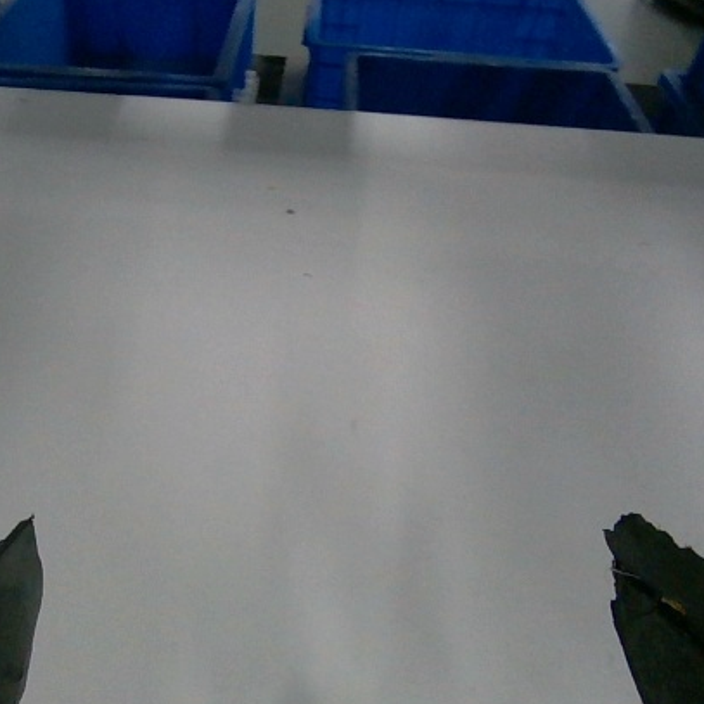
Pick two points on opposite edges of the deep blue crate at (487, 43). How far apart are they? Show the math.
Physical span ~ 42.2 cm
Opposite edges: (305, 43), (609, 43)
Apparent span = 609 - 305 = 304 px
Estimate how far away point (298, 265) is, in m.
0.262
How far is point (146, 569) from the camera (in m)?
0.193
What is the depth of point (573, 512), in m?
0.206
